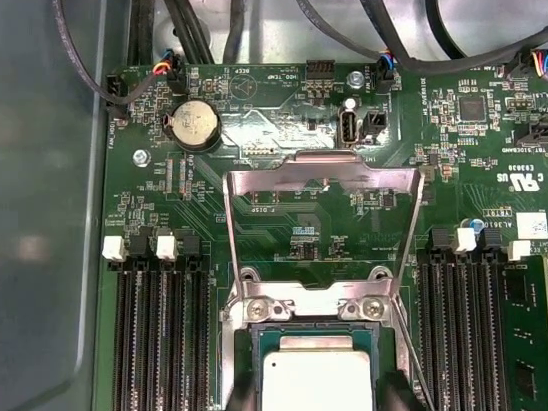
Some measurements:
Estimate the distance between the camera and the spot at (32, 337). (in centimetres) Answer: roughly 12.9 centimetres
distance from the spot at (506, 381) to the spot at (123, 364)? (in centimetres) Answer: roughly 15.2 centimetres
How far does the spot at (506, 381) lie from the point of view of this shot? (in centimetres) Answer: roughly 14.9 centimetres
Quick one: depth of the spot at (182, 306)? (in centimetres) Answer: roughly 16.2 centimetres
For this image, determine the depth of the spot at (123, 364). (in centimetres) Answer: roughly 15.9 centimetres
